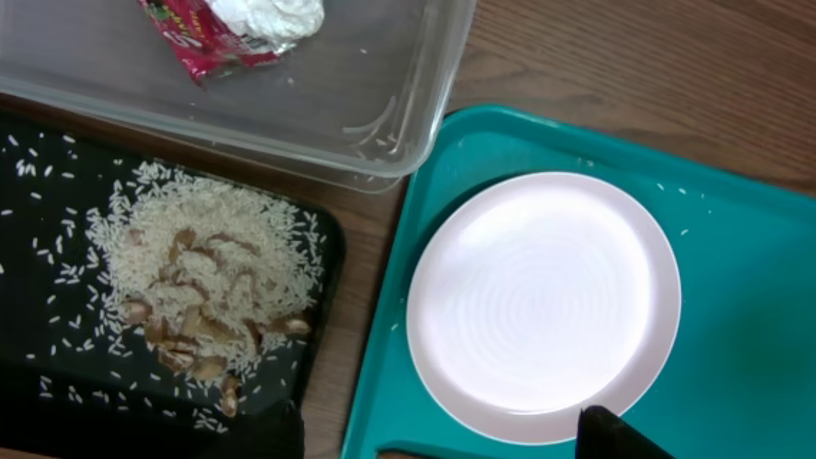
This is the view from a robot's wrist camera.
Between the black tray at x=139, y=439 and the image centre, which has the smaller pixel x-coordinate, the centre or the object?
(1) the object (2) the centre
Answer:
1
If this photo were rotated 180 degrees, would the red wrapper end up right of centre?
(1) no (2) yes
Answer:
2
